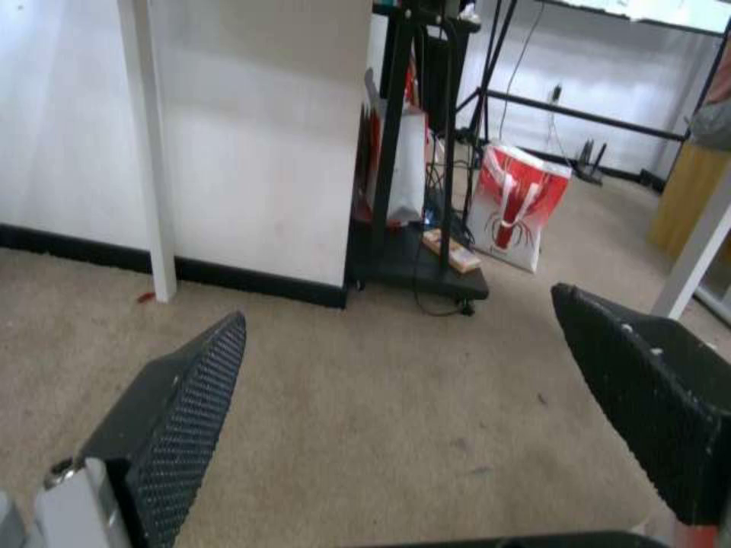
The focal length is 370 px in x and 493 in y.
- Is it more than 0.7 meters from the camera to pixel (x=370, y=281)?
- Yes
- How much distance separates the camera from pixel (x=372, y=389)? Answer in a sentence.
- It's roughly 0.78 meters from the lens.
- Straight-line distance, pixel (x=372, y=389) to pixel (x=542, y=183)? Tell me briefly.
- ~0.85 meters
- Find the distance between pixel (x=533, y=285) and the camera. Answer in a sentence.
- It's 1.29 meters away.
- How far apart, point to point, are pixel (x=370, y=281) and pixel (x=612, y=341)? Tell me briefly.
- About 0.93 meters apart.
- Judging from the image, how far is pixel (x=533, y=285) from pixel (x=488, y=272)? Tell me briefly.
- roughly 0.16 meters
